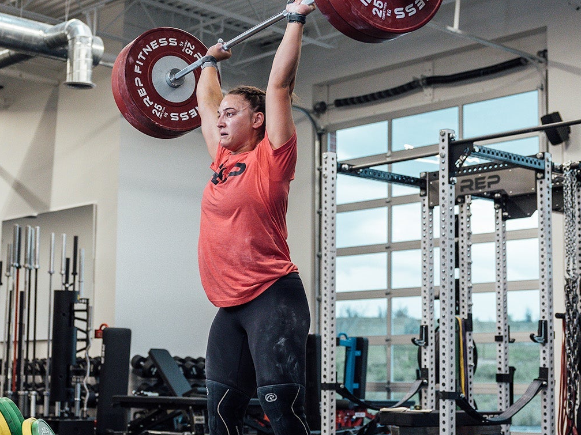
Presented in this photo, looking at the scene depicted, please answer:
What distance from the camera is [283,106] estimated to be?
93.3 inches

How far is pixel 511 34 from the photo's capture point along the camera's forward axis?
31.0 feet

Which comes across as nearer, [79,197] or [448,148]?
[448,148]

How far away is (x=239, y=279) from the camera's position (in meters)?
2.33

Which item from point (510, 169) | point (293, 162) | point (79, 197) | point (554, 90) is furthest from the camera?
point (79, 197)

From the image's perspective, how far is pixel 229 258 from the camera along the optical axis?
236cm

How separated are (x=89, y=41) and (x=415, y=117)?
148 inches

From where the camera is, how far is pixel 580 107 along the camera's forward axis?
873cm

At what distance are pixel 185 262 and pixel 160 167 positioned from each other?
111 cm

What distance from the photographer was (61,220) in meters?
11.0

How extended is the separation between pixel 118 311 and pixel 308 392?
2.38 metres

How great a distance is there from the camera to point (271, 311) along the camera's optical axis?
7.49 ft

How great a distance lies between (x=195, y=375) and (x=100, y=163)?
2.60 meters

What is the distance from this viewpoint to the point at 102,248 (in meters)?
10.3

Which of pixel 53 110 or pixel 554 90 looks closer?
pixel 554 90

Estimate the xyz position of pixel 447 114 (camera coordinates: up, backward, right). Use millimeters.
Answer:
(1068, -10037, 1627)

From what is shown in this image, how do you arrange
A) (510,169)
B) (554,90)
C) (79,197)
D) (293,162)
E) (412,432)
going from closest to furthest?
(293,162), (412,432), (510,169), (554,90), (79,197)

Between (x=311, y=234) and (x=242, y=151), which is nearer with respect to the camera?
(x=242, y=151)

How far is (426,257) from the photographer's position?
614 centimetres

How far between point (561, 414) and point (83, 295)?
5561 millimetres

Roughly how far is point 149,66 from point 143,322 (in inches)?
292

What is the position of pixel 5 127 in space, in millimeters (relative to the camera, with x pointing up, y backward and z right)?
(1168, -12158, -3694)

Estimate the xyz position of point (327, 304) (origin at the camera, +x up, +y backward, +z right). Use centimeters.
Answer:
(-52, -573, 22)
